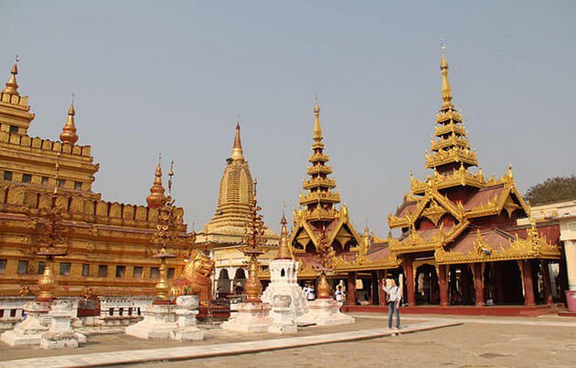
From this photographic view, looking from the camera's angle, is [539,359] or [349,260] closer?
[539,359]

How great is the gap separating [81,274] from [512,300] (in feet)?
79.2

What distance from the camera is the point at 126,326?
2012 cm

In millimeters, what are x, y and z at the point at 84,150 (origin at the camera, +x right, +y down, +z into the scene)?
(-13778, -2266, 32688)

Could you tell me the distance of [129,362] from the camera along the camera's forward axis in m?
9.51

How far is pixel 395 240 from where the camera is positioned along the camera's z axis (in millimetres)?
27766

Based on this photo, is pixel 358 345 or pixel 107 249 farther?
pixel 107 249

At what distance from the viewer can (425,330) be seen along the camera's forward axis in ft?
53.3

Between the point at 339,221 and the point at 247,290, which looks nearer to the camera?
the point at 247,290

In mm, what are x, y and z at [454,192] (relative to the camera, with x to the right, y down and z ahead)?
(9871, 524, 28609)

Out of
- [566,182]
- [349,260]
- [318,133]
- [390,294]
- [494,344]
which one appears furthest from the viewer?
[566,182]

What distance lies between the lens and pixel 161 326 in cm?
1464

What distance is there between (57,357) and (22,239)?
55.6ft

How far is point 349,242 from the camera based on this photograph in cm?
3784

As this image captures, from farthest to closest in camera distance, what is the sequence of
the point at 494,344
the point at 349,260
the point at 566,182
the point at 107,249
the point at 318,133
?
the point at 566,182 → the point at 318,133 → the point at 349,260 → the point at 107,249 → the point at 494,344

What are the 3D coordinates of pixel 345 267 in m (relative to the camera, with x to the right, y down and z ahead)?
(3.65, 5.31, 30.72)

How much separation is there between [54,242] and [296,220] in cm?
2534

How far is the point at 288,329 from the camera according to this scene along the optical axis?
15953 millimetres

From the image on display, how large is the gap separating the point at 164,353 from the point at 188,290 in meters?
9.50

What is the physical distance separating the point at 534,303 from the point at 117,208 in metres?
23.0

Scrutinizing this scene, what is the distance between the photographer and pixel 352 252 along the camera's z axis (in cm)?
3616

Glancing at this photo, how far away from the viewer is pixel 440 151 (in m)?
30.7

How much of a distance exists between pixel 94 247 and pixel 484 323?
66.7 ft
